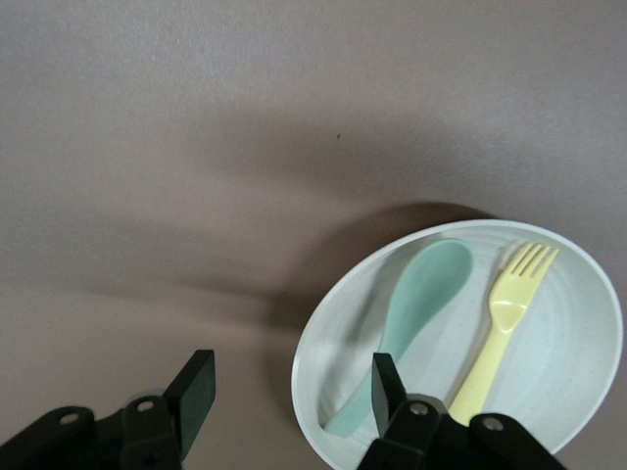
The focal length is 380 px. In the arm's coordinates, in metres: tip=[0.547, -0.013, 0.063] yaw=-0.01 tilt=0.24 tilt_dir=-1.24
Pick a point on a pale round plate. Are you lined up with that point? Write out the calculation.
Pale round plate: pixel (555, 374)
Where the gripper would land: (289, 304)
Error right in the picture ≈ 0.180 m
Error up in the picture ≈ -0.062 m
Picture right, in the arm's axes = (cos(yaw), sin(yaw)) = (cos(-0.01), sin(-0.01)) = (1.000, -0.010)
Picture up, in the arm's axes = (-sin(yaw), cos(yaw)) = (0.010, 1.000)
Move = error right × picture right + error up × picture up = 0.180 × (1.000, -0.010) + (-0.062) × (0.010, 1.000) = (0.179, -0.064) m
Goal = tip + move = (0.547, -0.013) + (0.179, -0.064) = (0.726, -0.077) m
Distance to move = √(0.179² + (-0.064)²) = 0.190 m
Lined up (within 0.02 m)? 0.190 ≥ 0.02, so no
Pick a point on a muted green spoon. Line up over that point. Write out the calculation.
Muted green spoon: pixel (436, 274)
Where the gripper would land: (289, 304)
Error right in the picture ≈ 0.084 m
Error up in the picture ≈ 0.022 m
Picture right, in the arm's axes = (cos(yaw), sin(yaw)) = (cos(-0.01), sin(-0.01)) = (1.000, -0.010)
Picture up, in the arm's axes = (-sin(yaw), cos(yaw)) = (0.010, 1.000)
Move = error right × picture right + error up × picture up = 0.084 × (1.000, -0.010) + 0.022 × (0.010, 1.000) = (0.084, 0.021) m
Goal = tip + move = (0.547, -0.013) + (0.084, 0.021) = (0.631, 0.008) m
Distance to move = √(0.084² + 0.021²) = 0.087 m
Lined up before the move (within 0.02 m)? 0.087 ≥ 0.02, so no
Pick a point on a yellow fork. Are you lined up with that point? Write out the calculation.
Yellow fork: pixel (516, 284)
Where the gripper would land: (289, 304)
Error right in the picture ≈ 0.137 m
Error up in the picture ≈ 0.010 m
Picture right, in the arm's axes = (cos(yaw), sin(yaw)) = (cos(-0.01), sin(-0.01)) = (1.000, -0.010)
Picture up, in the arm's axes = (-sin(yaw), cos(yaw)) = (0.010, 1.000)
Move = error right × picture right + error up × picture up = 0.137 × (1.000, -0.010) + 0.010 × (0.010, 1.000) = (0.137, 0.009) m
Goal = tip + move = (0.547, -0.013) + (0.137, 0.009) = (0.684, -0.004) m
Distance to move = √(0.137² + 0.009²) = 0.137 m
Lined up (within 0.02 m)? 0.137 ≥ 0.02, so no
